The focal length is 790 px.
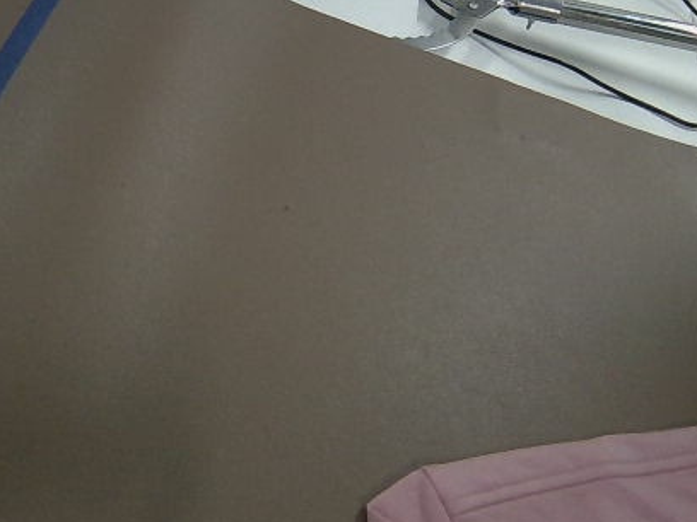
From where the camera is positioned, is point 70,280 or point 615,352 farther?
point 615,352

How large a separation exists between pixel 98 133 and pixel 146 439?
11.8cm

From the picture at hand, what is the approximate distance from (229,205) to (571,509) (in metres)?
0.157

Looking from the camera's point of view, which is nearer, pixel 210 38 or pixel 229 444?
pixel 229 444

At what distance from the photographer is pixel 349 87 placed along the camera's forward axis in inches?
13.65

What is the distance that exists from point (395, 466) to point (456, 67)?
19.8cm

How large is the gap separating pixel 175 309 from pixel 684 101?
0.480 metres

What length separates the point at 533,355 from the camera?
30.5 centimetres

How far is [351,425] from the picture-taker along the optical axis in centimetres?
26.5

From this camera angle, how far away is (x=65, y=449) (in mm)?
230

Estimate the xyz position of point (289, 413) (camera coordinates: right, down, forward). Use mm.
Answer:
(-19, 49, 260)

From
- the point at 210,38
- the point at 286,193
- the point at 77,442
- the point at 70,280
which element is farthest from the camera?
the point at 210,38

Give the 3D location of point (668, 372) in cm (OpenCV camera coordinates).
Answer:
(12.3, 4.3, 32.2)

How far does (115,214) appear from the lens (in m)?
0.275

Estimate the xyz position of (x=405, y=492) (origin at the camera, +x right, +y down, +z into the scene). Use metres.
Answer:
(0.018, 0.073, 0.258)

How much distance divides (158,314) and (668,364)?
199 mm

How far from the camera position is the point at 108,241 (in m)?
0.269

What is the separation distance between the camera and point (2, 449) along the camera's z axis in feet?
0.733

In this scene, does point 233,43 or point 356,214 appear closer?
point 356,214

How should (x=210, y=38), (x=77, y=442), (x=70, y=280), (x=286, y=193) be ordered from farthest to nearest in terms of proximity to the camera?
(x=210, y=38) → (x=286, y=193) → (x=70, y=280) → (x=77, y=442)

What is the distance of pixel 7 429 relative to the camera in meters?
0.227

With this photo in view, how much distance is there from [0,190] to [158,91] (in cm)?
7.7

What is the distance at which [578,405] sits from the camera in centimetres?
30.0
